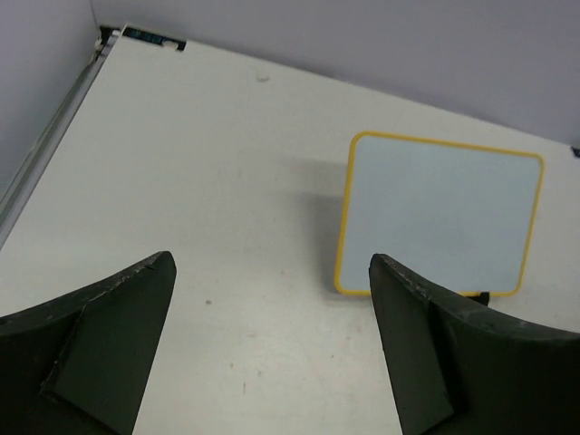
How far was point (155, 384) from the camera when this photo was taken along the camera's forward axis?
15.25 inches

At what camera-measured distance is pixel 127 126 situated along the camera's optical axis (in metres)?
0.55

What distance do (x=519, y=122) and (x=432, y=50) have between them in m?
0.29

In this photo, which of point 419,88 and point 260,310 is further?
point 419,88

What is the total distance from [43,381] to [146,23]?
2.474ft

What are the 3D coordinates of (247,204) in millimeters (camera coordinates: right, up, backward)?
(-52, 25, -530)

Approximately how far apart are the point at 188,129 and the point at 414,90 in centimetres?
47.6

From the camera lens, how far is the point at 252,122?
2.016 feet

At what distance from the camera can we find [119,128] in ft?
1.79

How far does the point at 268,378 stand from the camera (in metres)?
0.42

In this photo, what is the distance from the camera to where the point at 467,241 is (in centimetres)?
49.7

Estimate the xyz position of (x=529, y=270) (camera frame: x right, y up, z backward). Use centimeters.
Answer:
(41.8, -8.4, -59.7)

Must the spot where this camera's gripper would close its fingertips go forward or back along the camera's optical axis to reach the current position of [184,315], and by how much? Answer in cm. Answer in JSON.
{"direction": "forward", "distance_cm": 28.1}

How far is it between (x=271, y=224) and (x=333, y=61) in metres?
0.39

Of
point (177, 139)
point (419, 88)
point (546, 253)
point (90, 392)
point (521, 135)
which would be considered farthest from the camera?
point (521, 135)

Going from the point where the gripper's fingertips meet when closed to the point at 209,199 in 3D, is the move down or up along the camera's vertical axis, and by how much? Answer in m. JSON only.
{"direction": "up", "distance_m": 0.047}

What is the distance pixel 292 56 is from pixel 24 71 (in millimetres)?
450

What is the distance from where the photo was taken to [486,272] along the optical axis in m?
0.51

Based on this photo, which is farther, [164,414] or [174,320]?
[174,320]

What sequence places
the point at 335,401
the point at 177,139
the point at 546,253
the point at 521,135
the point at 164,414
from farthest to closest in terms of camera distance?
the point at 521,135 → the point at 546,253 → the point at 177,139 → the point at 335,401 → the point at 164,414

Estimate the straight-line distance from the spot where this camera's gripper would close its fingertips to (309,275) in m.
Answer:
0.35

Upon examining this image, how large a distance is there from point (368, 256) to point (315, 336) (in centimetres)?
12.5

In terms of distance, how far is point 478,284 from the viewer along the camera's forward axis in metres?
0.51

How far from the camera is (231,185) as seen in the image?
1.771ft

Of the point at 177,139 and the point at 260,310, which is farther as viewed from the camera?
the point at 177,139

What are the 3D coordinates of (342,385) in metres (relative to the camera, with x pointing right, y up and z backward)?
(0.072, -0.202, -0.434)

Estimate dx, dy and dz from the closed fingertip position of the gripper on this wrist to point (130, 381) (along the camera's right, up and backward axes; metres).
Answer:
(-0.042, -0.033, 0.041)
